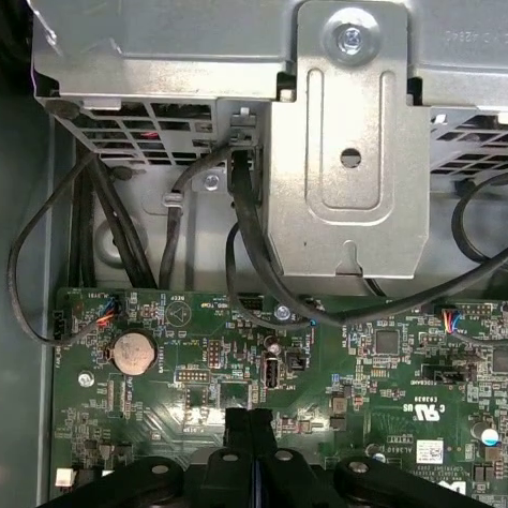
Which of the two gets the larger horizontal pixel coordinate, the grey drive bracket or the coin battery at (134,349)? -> The grey drive bracket.
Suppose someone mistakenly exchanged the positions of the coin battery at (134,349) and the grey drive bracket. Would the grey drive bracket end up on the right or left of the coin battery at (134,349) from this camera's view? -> Left.
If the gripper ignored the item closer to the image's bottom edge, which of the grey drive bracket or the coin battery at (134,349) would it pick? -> The grey drive bracket.
